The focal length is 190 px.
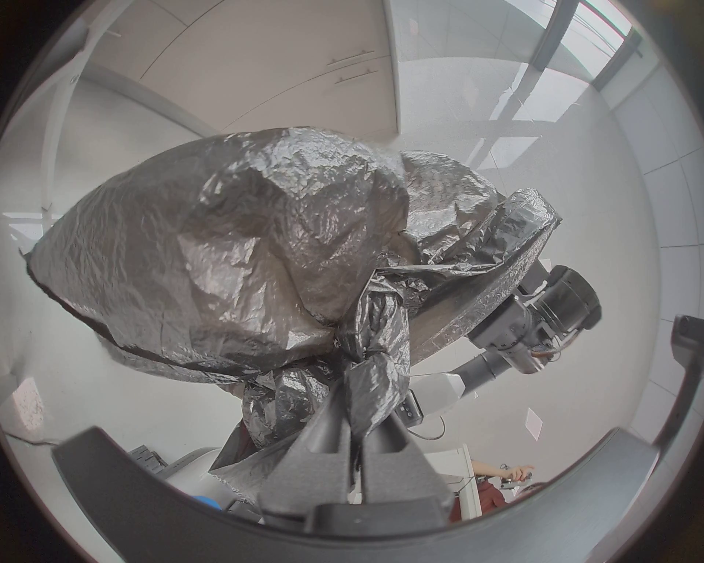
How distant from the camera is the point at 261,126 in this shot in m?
0.570

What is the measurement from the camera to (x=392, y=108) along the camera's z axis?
1.984 ft

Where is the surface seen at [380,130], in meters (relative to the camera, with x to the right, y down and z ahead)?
(0.133, -0.707, 0.738)

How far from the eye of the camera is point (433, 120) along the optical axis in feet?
2.355

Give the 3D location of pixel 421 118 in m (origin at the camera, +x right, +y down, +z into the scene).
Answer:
(0.347, -0.809, 0.730)

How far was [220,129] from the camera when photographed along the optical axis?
1.676 feet

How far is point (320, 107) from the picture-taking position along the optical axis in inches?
21.96

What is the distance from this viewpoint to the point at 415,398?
1.110ft

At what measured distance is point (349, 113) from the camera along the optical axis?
0.612m

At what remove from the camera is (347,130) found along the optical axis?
2.341ft

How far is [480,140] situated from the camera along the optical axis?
67.5 cm
